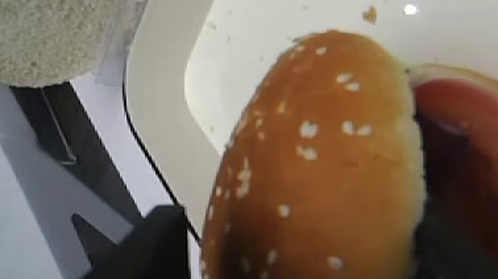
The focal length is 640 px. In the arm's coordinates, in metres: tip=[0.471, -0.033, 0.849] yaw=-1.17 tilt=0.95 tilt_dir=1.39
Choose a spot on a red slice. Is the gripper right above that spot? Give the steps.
Red slice: pixel (494, 177)
Going straight down, the gripper lands at: (297, 256)
Gap right in the picture ≈ 0.011 m
Gap up in the picture ≈ 0.014 m
Picture right, in the arm's axes = (cos(yaw), sin(yaw)) = (cos(-1.17), sin(-1.17)) = (0.390, -0.921)
Picture up, in the arm's axes = (-sin(yaw), cos(yaw)) = (0.921, 0.390)
Move = gap right · picture right + gap up · picture up = 0.011 · (0.390, -0.921) + 0.014 · (0.921, 0.390) = (0.017, -0.005) m
Target = tip + move = (0.471, -0.033) + (0.017, -0.005) = (0.488, -0.038) m
Distance to move = √(0.017² + (-0.005)²) = 0.018 m
Lined up (within 0.02 m)? 0.018 < 0.02, so yes
